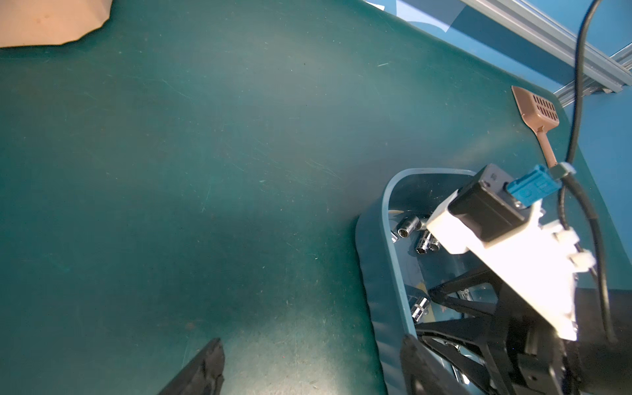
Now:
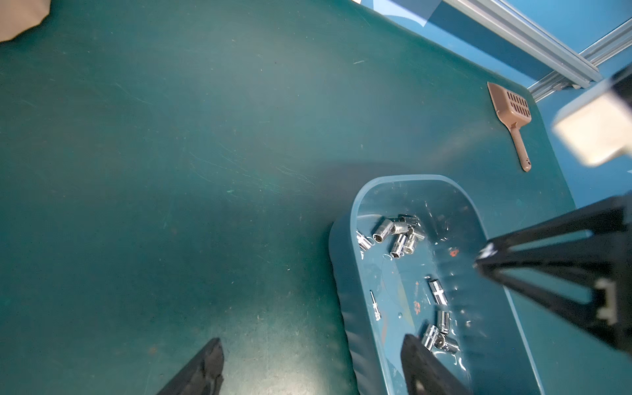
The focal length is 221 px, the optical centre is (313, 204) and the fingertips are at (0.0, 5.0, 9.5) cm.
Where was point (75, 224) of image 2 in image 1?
[125, 204]
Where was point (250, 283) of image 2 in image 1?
[280, 269]
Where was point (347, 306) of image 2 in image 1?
[375, 296]
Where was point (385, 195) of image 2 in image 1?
[410, 190]
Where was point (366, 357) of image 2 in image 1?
[395, 347]
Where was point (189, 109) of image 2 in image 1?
[226, 104]
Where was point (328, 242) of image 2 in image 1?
[354, 234]
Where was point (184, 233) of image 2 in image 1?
[220, 218]
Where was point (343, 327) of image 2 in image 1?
[369, 318]
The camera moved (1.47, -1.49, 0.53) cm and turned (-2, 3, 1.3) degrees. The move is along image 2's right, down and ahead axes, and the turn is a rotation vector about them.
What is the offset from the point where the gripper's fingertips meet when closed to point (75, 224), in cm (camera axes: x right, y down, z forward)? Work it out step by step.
Match in image 1: (125, 204)
Lens distortion: small
Without the rotation = (125, 204) rotated by (2, -3, -1.3) degrees = (104, 201)
Shift in x = 104 - 75 = 29 px
Pixels from centre = 104 - 313 = -209 px
Depth = (focal length * move right - pixels from centre * move ahead) / shift = (221 * 1.47 - (-209) * 0.53) / 29 = (324.87 - (-110.77)) / 29 = 435.64 / 29 = 15.0 cm
Right of the camera: about -16.2 cm
Down from the camera: about 1.2 cm
From the fingertips = (right, down, depth) - fingertips = (-16.2, 1.2, 15.0) - (0.0, 5.0, 9.5) = (-16.2, -3.8, 5.5) cm
Is that point where the fingertips would close? no
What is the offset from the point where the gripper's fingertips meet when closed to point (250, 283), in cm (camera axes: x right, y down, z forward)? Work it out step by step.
Match in image 1: (280, 269)
Lens distortion: small
Without the rotation = (280, 269) rotated by (2, -3, -1.3) degrees = (270, 262)
Shift in y = 262 - 283 = -21 px
Pixels from centre = 262 - 204 = 58 px
Depth = (focal length * move down - pixels from centre * move ahead) / shift = (221 * (-1.49) - 58 * 0.53) / (-21) = (-329.29 - 30.74) / (-21) = -360.03 / (-21) = 17.1 cm
Right of the camera: about -4.8 cm
Down from the camera: about 5.7 cm
From the fingertips = (right, down, depth) - fingertips = (-4.8, 5.7, 17.1) - (0.0, 5.0, 9.5) = (-4.8, 0.7, 7.6) cm
Is that point where the fingertips would close? no
